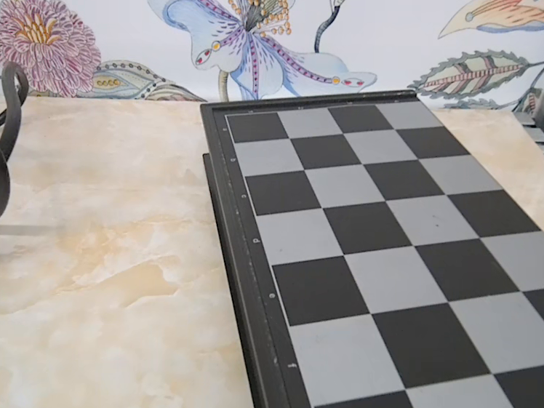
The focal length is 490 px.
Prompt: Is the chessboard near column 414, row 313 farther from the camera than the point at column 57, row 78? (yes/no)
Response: No

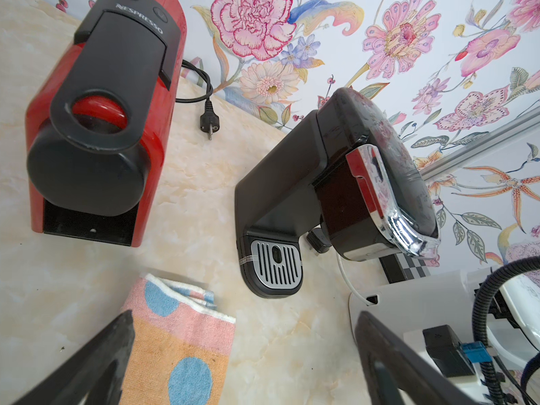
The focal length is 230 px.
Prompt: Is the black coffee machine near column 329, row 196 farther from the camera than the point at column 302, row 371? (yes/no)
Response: No

